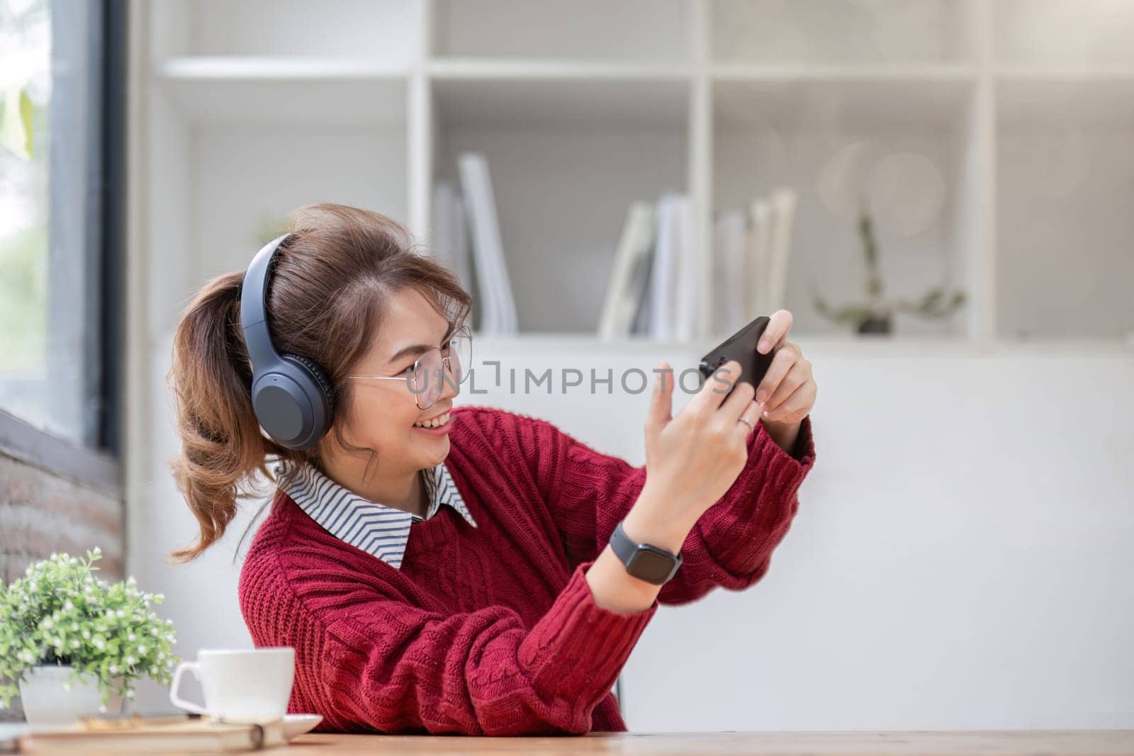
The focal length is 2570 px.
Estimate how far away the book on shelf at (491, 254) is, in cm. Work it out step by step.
Opposite edges: (474, 152), (501, 335)
Actual size ~ 21.8 cm
Size in pixels = sqrt((501 - 474)**2 + (335 - 152)**2) = 185 px
Distance = focal length * actual size / size in pixels = 2570 * 21.8 / 185 = 302.8 cm
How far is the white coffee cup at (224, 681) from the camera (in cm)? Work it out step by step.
Opposite edges: (170, 685), (293, 685)
Actual size ~ 9.5 cm
Size in pixels = 293 - 170 = 123 px
Distance = focal length * actual size / size in pixels = 2570 * 9.5 / 123 = 198.5 cm
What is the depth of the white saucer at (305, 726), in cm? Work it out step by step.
Opposite edges: (282, 719), (322, 719)
Actual size ~ 3.1 cm
Size in pixels = 322 - 282 = 40 px
Distance = focal length * actual size / size in pixels = 2570 * 3.1 / 40 = 199.2 cm
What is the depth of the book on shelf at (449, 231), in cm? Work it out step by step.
Opposite edges: (455, 184), (462, 286)
Actual size ~ 12.2 cm
Size in pixels = sqrt((462 - 455)**2 + (286 - 184)**2) = 102 px
Distance = focal length * actual size / size in pixels = 2570 * 12.2 / 102 = 307.4 cm
